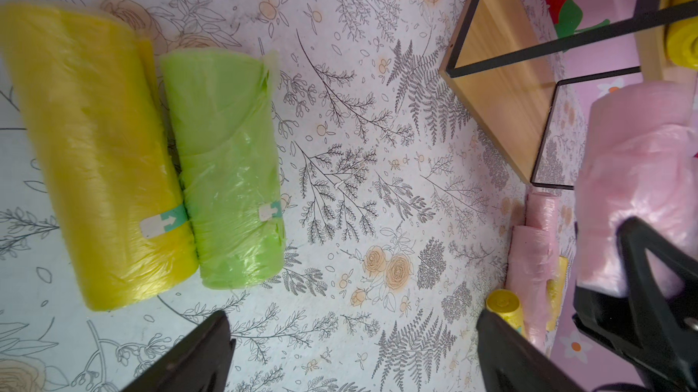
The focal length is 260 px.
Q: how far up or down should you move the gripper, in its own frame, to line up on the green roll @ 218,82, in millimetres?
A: 67 up
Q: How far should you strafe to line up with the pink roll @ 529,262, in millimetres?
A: 274 to the right
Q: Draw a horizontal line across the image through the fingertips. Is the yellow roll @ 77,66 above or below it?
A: above
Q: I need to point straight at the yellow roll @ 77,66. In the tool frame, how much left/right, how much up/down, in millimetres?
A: 120 to the left and 78 up
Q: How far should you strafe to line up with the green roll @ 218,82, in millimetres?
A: 78 to the left
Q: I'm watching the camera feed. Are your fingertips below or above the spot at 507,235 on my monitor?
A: below
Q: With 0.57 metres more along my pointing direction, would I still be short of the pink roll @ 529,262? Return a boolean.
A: false
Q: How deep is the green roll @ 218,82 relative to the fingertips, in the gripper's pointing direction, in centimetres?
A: 8.7
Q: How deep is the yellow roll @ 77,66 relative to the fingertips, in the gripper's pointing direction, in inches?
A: 2.2
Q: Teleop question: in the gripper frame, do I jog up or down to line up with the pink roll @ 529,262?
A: down
